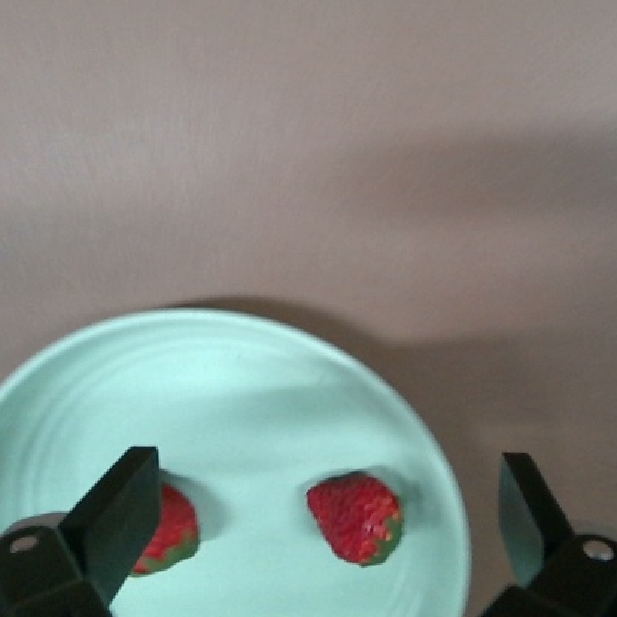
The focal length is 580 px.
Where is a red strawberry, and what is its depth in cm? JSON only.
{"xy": [356, 511], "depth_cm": 21.4}
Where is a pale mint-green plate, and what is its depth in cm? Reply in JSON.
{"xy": [254, 409], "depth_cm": 22.8}
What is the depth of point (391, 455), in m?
0.22
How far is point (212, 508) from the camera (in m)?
0.24
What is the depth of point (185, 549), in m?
0.22
